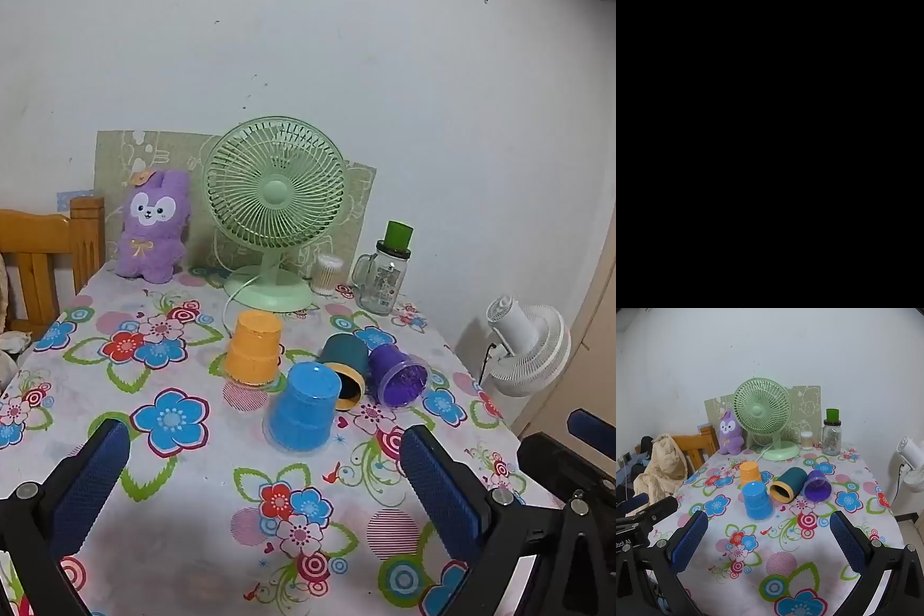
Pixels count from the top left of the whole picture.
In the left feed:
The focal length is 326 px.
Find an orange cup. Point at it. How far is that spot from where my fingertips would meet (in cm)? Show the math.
Where the fingertips would meet: at (260, 413), depth ≈ 13.1 cm
Orange cup: at (254, 348), depth ≈ 37.1 cm
Forward = object depth - fingertip depth = 37.1 - 13.1 = 24.0 cm
Right of the fingertips ≈ -0.7 cm
Down from the fingertips ≈ -1.2 cm
Straight-line distance = √(forward² + right² + down²) = √(24.0² + (-0.7)² + (-1.2)²) = 24.0 cm
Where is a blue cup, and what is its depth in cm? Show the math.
Position in the image: (303, 406)
Opposite edges: (275, 399), (334, 414)
Span in the image = √((334 - 275)² + (414 - 399)²) = 61 px
Actual span ≈ 6.0 cm
Depth = focal length · actual span / span in the image = 326 · 6.0 / 61 = 32.1 cm
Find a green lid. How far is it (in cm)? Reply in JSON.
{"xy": [398, 236], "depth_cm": 57.1}
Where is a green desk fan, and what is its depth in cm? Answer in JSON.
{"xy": [275, 208], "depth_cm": 44.4}
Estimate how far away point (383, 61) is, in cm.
48.2
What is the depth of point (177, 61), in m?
0.464
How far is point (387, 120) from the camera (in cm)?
55.8
